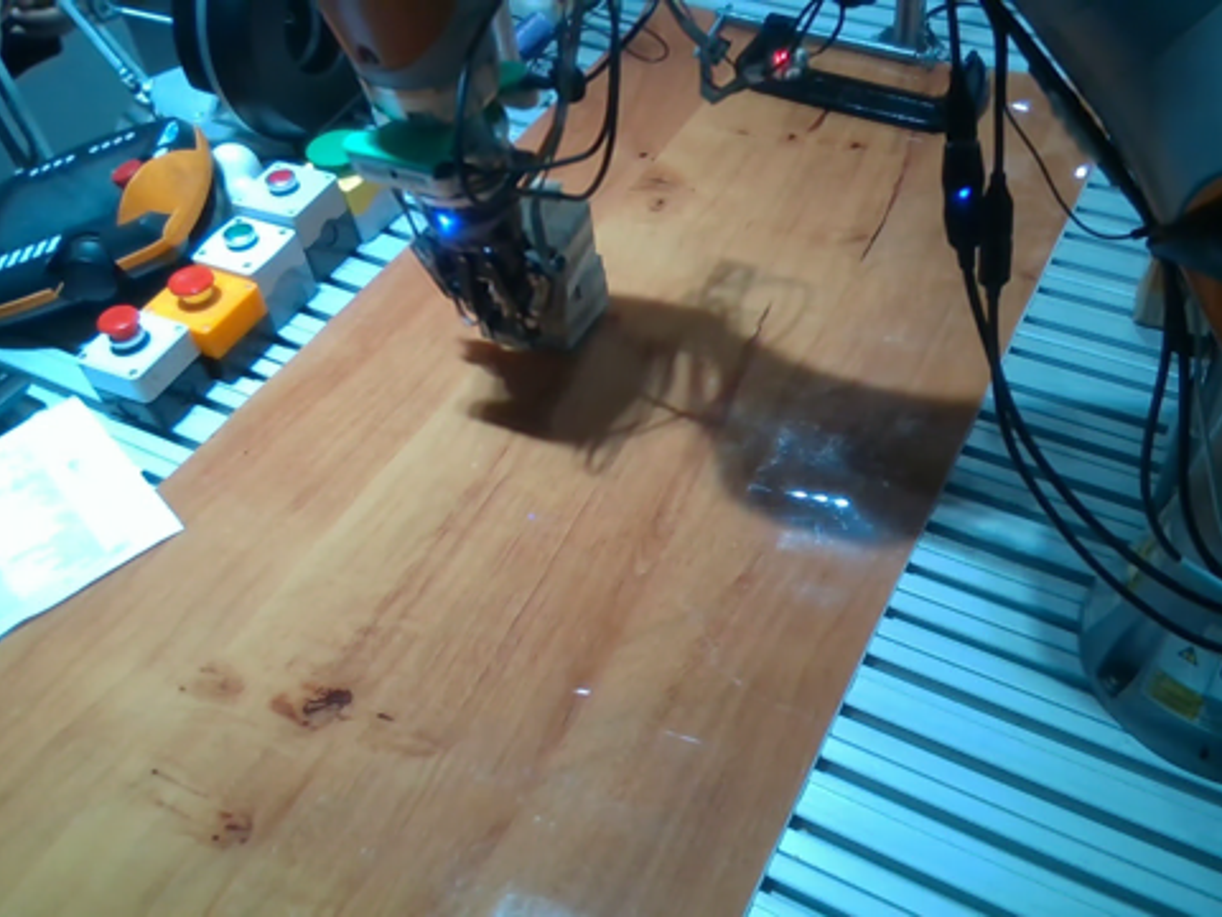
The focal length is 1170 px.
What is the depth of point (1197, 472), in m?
0.699
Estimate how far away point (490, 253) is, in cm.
96.6
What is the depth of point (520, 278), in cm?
99.9
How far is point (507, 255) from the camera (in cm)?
95.9
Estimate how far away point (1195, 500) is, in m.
0.695
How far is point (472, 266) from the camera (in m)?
0.985
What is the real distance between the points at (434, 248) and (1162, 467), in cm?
61.6
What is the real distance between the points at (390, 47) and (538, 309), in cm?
26.8
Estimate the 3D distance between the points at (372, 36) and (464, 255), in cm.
22.8
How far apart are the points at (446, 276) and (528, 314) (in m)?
0.078
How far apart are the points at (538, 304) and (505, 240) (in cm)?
6.7
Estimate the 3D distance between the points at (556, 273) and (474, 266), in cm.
7.3
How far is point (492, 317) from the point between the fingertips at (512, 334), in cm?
2.4
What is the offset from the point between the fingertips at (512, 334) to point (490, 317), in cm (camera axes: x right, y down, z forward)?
-1.9, -1.5, -1.0
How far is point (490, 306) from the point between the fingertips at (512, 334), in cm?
3.3
